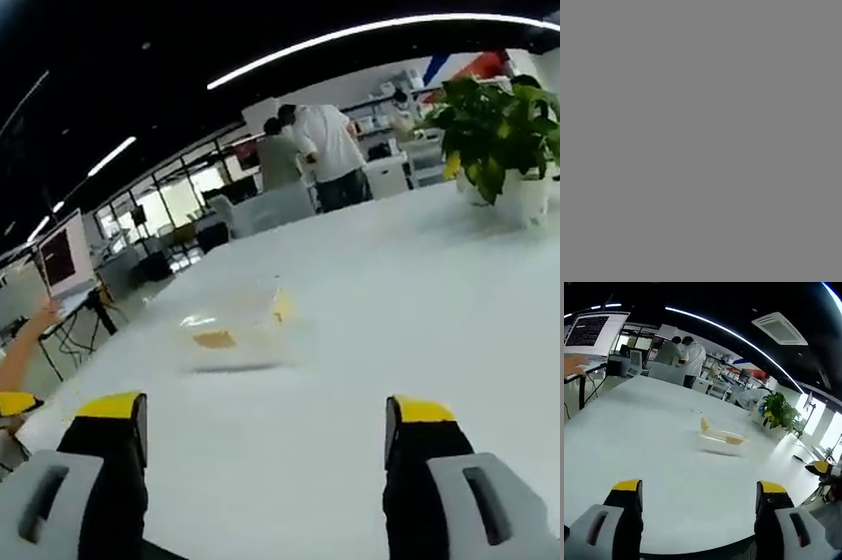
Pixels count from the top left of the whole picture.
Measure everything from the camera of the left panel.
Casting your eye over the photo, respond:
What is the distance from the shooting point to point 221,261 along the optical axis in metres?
1.06

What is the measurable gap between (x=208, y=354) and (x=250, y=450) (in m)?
0.23

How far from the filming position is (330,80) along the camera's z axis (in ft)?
15.32

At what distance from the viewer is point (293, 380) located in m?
0.33

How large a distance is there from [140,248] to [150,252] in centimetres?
24.4

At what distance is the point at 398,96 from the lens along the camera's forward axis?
4068 millimetres

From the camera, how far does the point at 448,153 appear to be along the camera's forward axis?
0.47m

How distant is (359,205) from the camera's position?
110.2 centimetres

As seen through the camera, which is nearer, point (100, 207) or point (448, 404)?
point (448, 404)

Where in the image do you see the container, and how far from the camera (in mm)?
[233,324], 356 mm

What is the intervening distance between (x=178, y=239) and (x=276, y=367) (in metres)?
5.44

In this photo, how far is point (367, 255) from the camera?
1.999 ft

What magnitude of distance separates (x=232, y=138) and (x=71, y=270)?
18.115ft

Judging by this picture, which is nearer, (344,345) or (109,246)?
(344,345)

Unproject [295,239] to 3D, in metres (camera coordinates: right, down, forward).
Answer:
(0.055, -0.140, 0.953)

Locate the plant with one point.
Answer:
(501, 129)

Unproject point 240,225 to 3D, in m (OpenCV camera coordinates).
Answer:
(-0.229, -0.325, 1.606)

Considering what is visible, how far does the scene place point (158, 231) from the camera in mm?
5377
